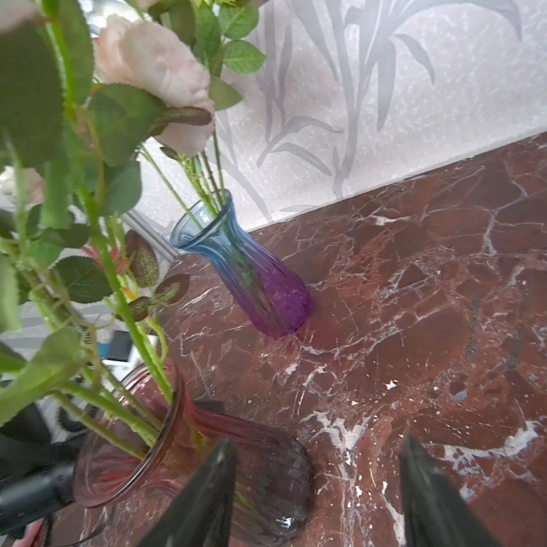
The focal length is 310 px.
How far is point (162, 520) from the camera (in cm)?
6.4
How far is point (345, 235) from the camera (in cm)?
60.4
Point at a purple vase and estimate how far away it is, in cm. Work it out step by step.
Position in the image: (270, 292)
Endpoints: (190, 208), (304, 322)
Span in pixels = √((304 - 190)² + (322 - 208)²) = 161 px
Actual span ≈ 23.7 cm
Distance = focal length × actual span / span in pixels = 310 × 23.7 / 161 = 45.6 cm
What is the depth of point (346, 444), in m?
0.361
